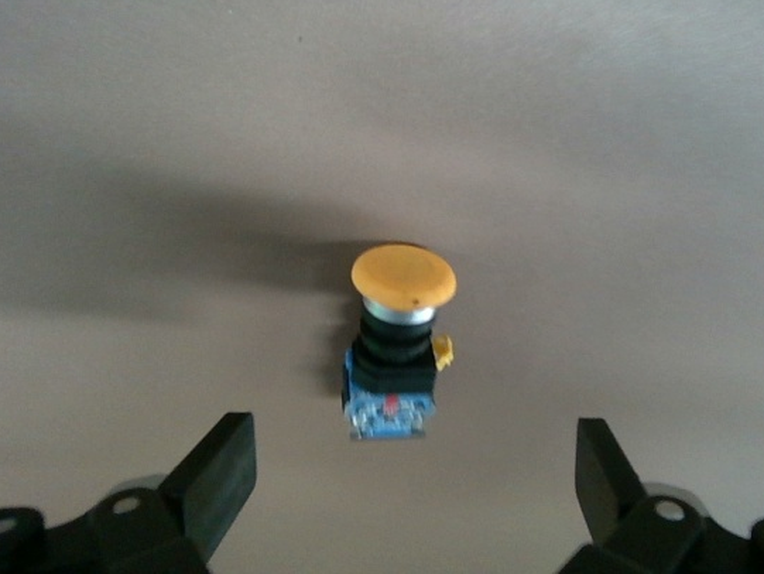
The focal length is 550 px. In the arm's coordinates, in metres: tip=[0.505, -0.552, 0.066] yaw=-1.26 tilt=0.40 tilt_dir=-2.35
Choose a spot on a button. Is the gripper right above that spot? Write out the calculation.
Button: at (394, 344)
Spot straight below the gripper: (399, 358)
Error right in the image ≈ -0.001 m
Error up in the image ≈ 0.007 m
Image right, in the arm's axes = (cos(yaw), sin(yaw)) = (cos(-1.26), sin(-1.26)) = (0.306, -0.952)
Image up, in the arm's axes = (-sin(yaw), cos(yaw)) = (0.952, 0.306)
Move = error right × image right + error up × image up = -0.001 × (0.306, -0.952) + 0.007 × (0.952, 0.306) = (0.006, 0.003) m
Target = tip + move = (0.505, -0.552) + (0.006, 0.003) = (0.511, -0.549) m
Length of the move = √(0.006² + 0.003²) = 0.007 m
Lined up (within 0.02 m)? 0.007 < 0.02, so yes
